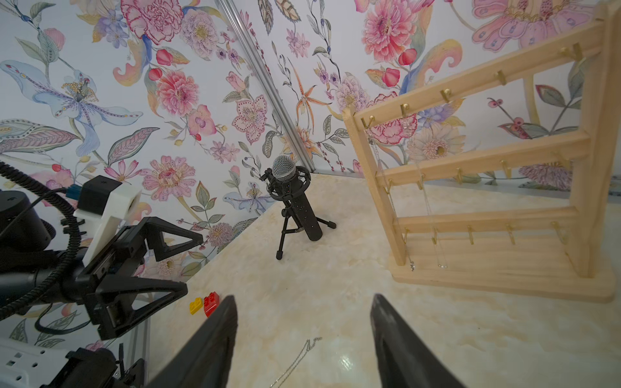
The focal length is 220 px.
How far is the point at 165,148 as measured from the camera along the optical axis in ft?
2.26

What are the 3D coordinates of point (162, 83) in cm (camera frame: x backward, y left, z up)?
(-66.7, 43.2, 29.3)

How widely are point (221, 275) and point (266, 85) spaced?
2.102 feet

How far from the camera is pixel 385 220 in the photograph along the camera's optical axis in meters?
0.34

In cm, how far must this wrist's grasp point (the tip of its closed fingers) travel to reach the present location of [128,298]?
23.0

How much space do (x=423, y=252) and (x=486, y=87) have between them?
262 millimetres

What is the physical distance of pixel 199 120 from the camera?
0.73 metres

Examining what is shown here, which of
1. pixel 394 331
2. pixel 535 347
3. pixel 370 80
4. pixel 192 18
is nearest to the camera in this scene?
pixel 394 331

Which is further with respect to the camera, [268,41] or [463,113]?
[268,41]

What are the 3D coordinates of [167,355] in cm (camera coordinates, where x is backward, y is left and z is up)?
(-49.9, 31.3, -36.4)

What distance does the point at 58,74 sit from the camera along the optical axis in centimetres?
54.7

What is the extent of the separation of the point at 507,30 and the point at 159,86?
32.35 inches

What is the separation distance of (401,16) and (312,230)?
45.2 cm

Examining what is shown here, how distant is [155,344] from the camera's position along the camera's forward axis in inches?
21.73

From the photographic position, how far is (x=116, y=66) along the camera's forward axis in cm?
60.5

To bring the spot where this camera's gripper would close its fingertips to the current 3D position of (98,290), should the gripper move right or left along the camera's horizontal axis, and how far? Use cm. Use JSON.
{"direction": "left", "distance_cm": 19.4}

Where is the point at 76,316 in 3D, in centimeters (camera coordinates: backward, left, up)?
(-60.5, 63.2, -34.1)

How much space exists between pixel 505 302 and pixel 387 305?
319 mm

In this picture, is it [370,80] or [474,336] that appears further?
[370,80]

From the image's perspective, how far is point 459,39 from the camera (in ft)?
1.18

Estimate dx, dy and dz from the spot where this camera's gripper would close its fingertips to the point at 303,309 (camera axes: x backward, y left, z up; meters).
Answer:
(-0.326, 0.000, -0.173)

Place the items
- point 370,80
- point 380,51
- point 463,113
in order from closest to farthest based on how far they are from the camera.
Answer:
point 463,113, point 380,51, point 370,80

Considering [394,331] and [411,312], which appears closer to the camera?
[394,331]

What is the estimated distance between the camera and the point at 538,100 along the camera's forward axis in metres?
0.34

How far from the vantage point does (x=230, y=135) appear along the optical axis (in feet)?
2.60

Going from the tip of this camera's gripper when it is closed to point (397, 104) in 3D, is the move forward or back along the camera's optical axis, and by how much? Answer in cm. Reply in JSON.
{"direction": "forward", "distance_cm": 15.8}

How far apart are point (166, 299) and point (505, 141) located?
0.58 m
